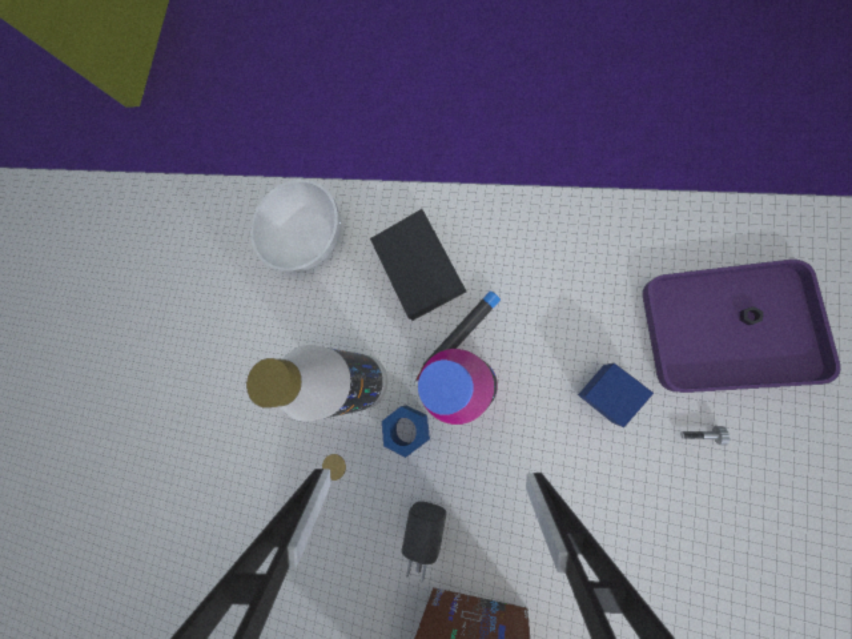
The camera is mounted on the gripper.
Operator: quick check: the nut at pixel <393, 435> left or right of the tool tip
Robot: left
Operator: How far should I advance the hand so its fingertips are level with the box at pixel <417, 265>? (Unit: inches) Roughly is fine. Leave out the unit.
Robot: 9
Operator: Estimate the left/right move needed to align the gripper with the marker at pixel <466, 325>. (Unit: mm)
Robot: right: 33
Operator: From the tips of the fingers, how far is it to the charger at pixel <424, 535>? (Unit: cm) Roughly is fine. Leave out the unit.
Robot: 20
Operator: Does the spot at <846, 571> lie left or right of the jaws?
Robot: right
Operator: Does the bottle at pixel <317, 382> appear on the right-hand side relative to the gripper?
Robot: no
